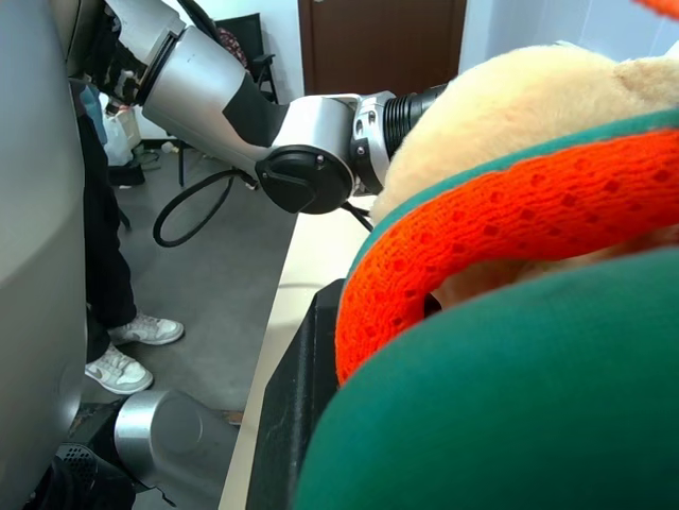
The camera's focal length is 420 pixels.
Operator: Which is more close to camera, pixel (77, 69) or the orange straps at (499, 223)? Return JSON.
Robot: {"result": "orange straps at (499, 223)"}
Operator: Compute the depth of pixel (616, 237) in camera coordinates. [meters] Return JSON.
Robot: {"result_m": 0.063}
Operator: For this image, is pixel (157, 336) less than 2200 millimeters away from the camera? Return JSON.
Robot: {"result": true}
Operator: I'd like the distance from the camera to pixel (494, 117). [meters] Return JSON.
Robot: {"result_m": 0.087}
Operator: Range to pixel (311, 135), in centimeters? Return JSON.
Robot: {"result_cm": 27.0}
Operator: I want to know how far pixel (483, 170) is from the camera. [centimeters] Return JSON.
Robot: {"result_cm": 6.3}
